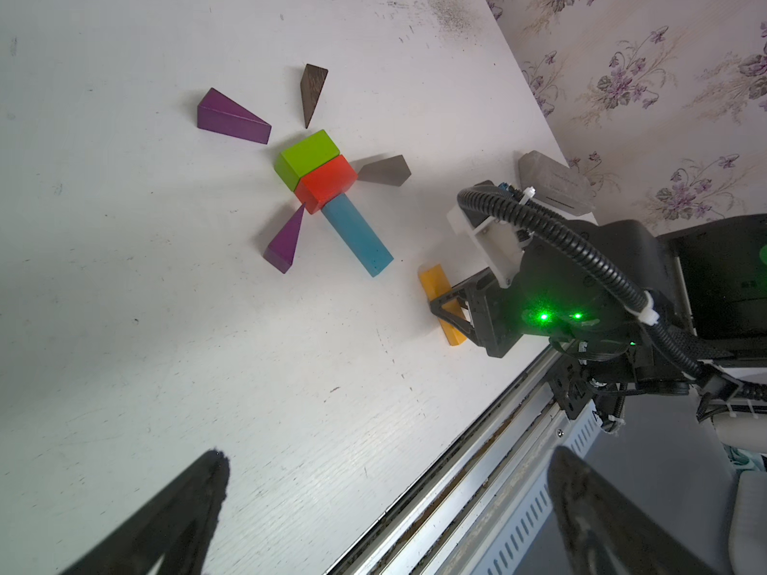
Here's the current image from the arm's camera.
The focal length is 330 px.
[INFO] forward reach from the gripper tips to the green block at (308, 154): 288 millimetres
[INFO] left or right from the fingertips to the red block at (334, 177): left
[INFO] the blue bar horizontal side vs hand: left
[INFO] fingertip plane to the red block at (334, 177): 287 millimetres
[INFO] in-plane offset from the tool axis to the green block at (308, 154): 81 millimetres to the left / 45 millimetres up
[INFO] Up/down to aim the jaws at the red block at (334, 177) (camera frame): up
